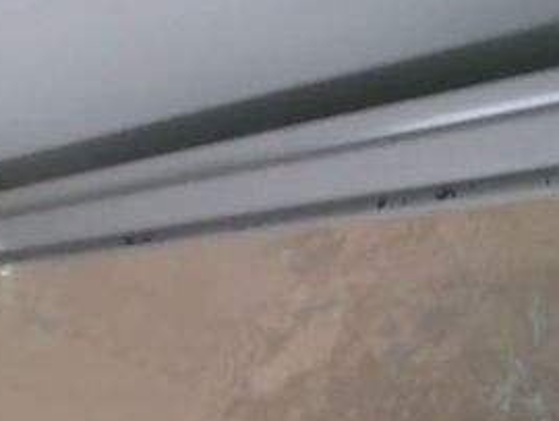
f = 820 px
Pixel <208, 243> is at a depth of 37.7 cm.
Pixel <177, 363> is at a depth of 36.3 cm.
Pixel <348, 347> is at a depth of 32.0 cm.
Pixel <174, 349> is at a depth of 36.7 cm.
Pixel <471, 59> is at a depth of 40.2 cm.
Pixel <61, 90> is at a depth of 46.7 cm.
